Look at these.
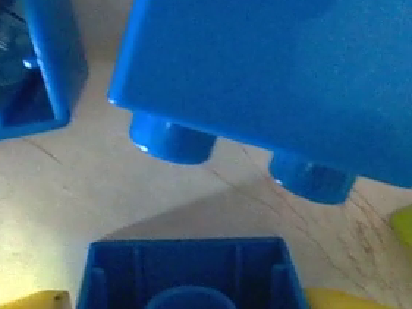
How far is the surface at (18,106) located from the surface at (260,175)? Just about 39 mm.
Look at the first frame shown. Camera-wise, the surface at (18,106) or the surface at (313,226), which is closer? The surface at (18,106) is in front.
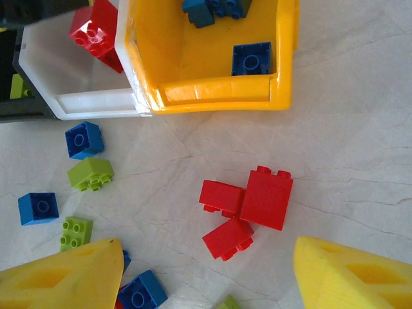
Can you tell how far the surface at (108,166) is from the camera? Somewhere near 274 mm.
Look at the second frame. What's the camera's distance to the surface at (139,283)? Somewhere near 228 mm.
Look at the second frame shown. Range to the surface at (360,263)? 69 mm or so.
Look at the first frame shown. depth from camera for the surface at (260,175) The depth is 91 mm.
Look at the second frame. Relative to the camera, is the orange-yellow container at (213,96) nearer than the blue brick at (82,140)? yes
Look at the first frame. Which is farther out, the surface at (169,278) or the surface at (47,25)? The surface at (169,278) is further.
